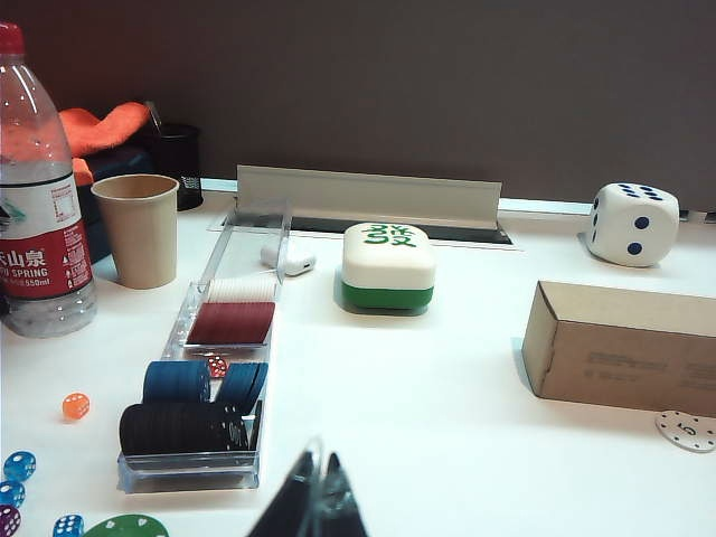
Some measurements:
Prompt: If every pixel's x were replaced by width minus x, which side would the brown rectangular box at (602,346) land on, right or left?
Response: left

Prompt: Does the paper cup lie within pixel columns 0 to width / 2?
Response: yes

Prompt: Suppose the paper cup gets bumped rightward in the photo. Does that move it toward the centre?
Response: yes

